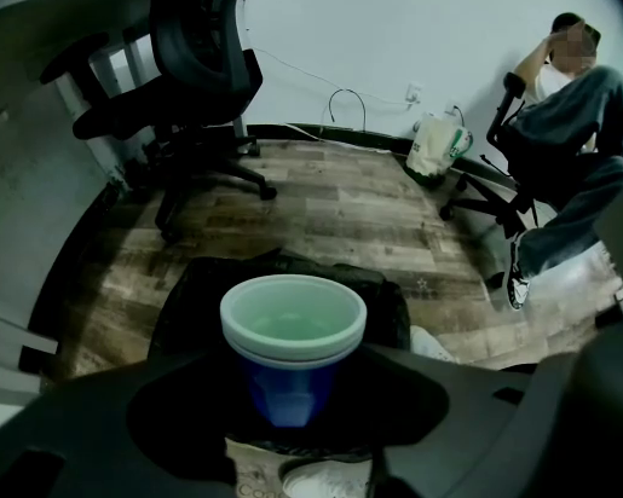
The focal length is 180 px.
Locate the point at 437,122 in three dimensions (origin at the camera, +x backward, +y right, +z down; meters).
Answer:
(-0.670, 0.591, -0.583)

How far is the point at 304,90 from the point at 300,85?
0.031 meters

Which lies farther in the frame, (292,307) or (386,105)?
(386,105)

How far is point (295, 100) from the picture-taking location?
0.815 m

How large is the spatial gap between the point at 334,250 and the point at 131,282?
70.6cm

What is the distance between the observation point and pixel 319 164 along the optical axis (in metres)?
0.866

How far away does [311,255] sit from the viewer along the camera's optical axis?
0.575 metres

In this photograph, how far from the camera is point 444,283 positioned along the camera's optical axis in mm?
563

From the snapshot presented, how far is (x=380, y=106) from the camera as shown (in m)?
0.824

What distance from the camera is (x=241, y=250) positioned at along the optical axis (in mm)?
559

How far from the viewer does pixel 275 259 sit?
21.6 centimetres

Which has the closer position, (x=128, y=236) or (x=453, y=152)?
(x=128, y=236)

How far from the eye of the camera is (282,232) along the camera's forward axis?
2.016 feet

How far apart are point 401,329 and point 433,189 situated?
38.33 inches

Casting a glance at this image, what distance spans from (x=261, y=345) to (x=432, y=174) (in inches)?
41.57

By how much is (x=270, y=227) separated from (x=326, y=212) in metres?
0.218

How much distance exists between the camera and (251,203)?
0.680 m

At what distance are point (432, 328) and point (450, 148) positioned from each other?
2.545 ft

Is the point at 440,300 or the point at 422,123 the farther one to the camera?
the point at 422,123

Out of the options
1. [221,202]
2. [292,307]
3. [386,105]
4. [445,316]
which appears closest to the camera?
[292,307]

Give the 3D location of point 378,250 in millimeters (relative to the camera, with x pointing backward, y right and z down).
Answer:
(-609, 227, 6)

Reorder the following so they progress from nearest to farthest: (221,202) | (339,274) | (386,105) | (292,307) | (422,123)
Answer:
(292,307) → (339,274) → (221,202) → (422,123) → (386,105)

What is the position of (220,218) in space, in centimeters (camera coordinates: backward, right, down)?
(-62.7, -33.7, -11.8)
